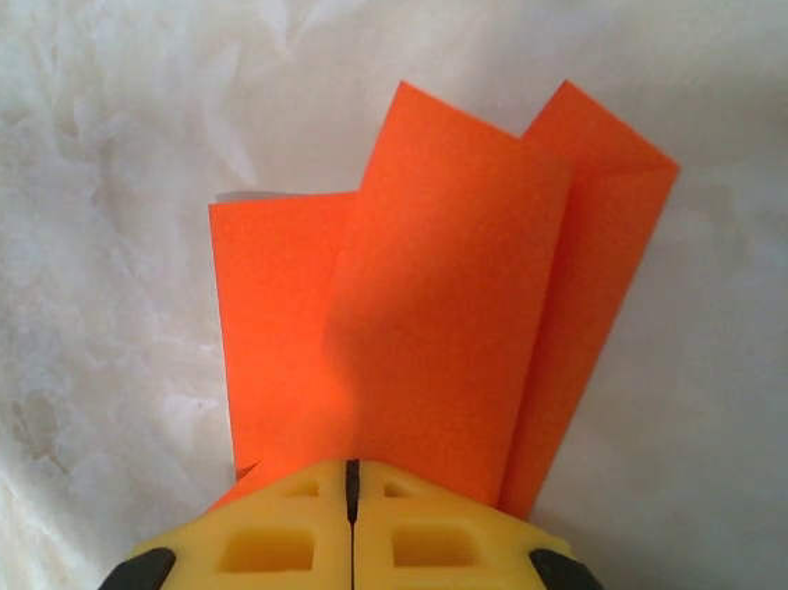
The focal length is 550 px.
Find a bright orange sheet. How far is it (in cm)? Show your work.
Location: (382, 313)
Opposite edges: (429, 478), (446, 106)
Apparent size = √((446 - 429)² + (478 - 106)²) = 372 px
Actual size ≈ 5.4 cm
Distance = focal length · actual size / apparent size = 550 · 5.4 / 372 = 8.0 cm
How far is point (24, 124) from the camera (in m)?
0.162
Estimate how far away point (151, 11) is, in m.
0.114
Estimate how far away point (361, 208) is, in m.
0.082
